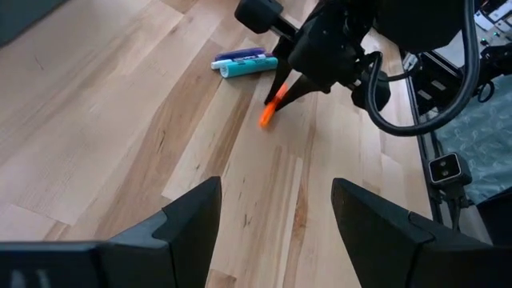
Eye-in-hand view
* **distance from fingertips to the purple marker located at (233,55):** 28.3 cm.
